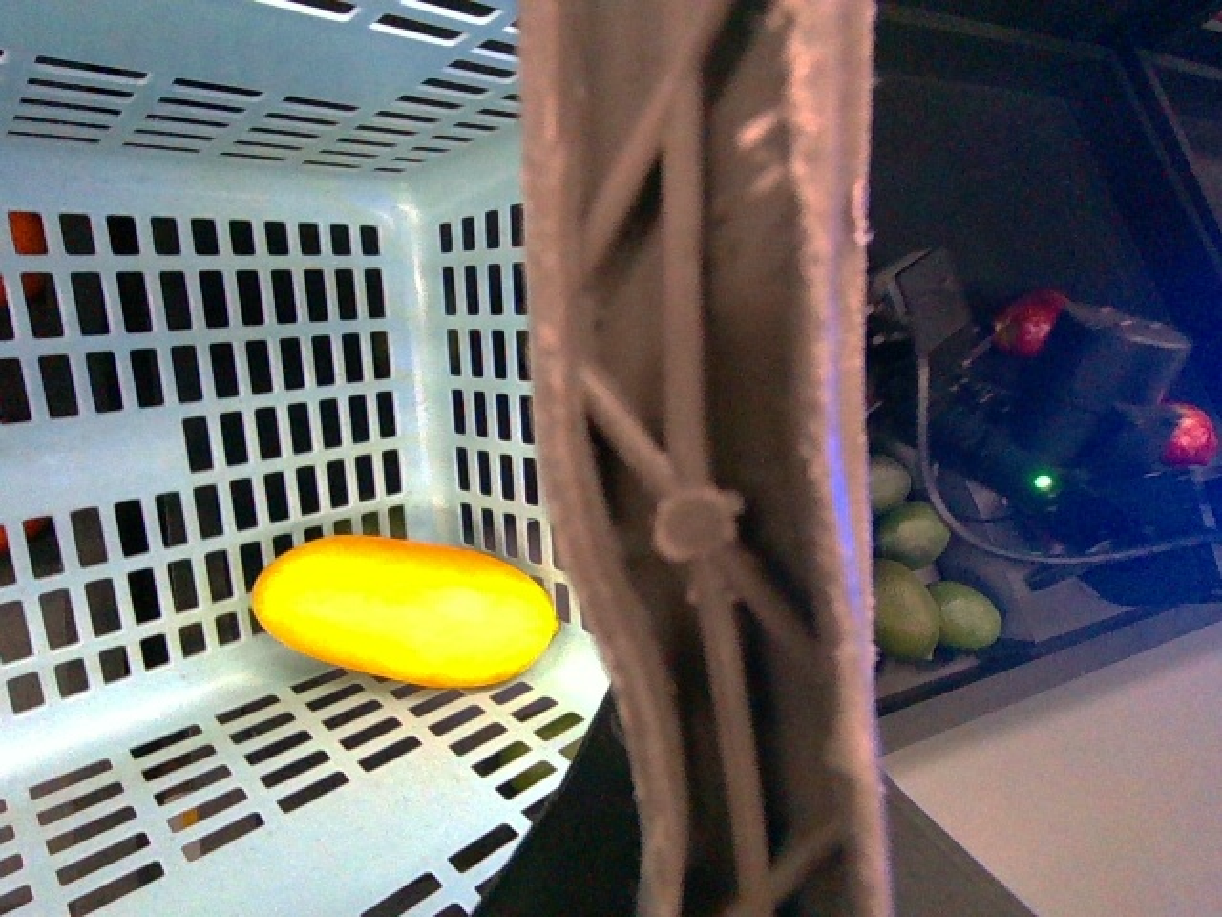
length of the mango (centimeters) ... 11.8
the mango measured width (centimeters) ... 5.4
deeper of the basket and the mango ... mango
